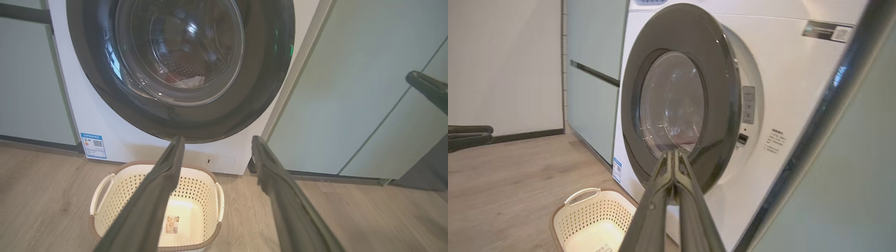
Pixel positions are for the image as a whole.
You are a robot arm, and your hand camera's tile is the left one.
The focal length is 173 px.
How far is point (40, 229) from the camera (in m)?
0.438
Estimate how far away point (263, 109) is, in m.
0.411
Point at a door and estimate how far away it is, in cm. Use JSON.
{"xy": [269, 70], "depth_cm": 40.3}
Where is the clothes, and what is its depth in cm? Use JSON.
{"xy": [186, 83], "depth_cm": 49.6}
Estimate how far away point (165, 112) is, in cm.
49.7
